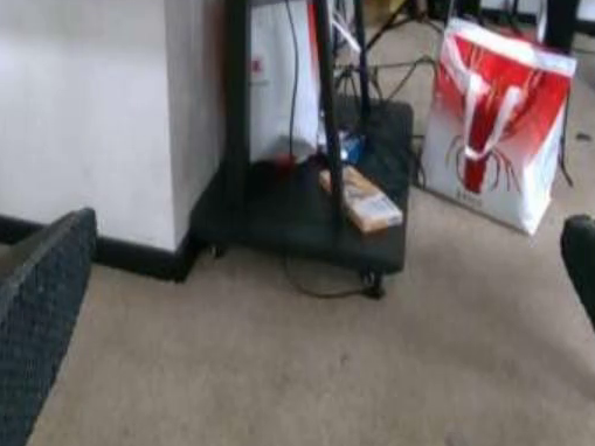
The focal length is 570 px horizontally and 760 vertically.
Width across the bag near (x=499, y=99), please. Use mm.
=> roughly 280 mm
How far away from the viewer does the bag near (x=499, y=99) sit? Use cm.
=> roughly 122.0 cm
